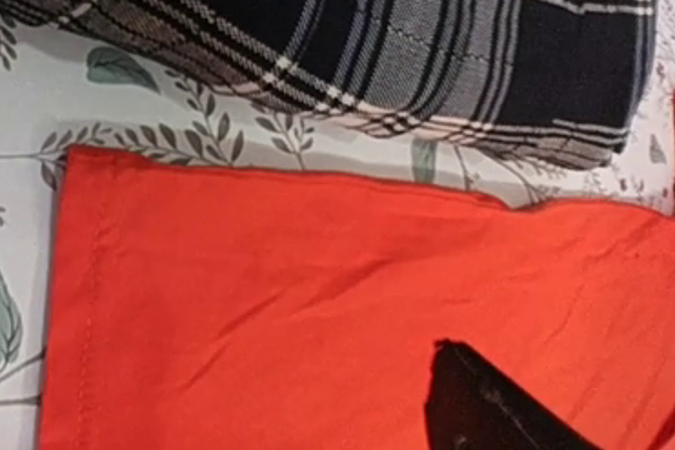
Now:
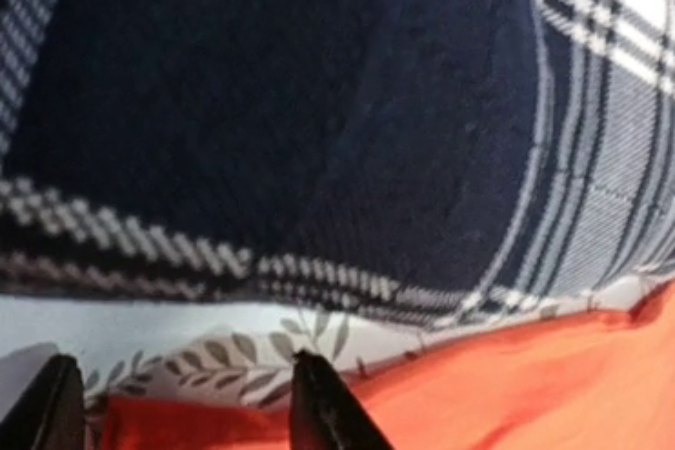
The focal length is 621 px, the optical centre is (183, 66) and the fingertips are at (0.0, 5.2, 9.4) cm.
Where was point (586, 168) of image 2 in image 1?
[382, 14]
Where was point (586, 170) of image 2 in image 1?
[382, 15]
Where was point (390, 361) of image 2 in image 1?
[275, 169]
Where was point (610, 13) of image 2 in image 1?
out of view
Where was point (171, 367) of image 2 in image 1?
[117, 138]
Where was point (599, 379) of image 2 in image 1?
[479, 248]
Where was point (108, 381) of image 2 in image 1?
[76, 139]
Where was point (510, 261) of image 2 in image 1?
[308, 45]
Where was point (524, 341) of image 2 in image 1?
[394, 187]
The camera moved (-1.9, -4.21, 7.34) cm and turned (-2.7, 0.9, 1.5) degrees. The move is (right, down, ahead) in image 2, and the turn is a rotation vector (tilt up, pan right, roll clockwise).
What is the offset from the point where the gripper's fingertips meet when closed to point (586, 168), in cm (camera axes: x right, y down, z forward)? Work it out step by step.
Match in image 1: (382, 14)
Lens distortion: too large to triangulate
Depth ≈ 9.3 cm
Right of the camera ≈ 7.1 cm
Down from the camera ≈ 1.8 cm
Offset = (right, down, depth) - fingertips = (7.1, 1.8, 9.3) - (0.0, 5.2, 9.4) = (7.1, -3.4, -0.1) cm
Between the fingers? no
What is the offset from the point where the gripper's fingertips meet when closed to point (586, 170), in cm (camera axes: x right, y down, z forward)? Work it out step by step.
Match in image 1: (382, 15)
Lens distortion: too large to triangulate
Depth ≈ 9.3 cm
Right of the camera ≈ 7.1 cm
Down from the camera ≈ 1.8 cm
Offset = (right, down, depth) - fingertips = (7.1, 1.8, 9.3) - (0.0, 5.2, 9.4) = (7.1, -3.4, -0.1) cm
Between the fingers? no
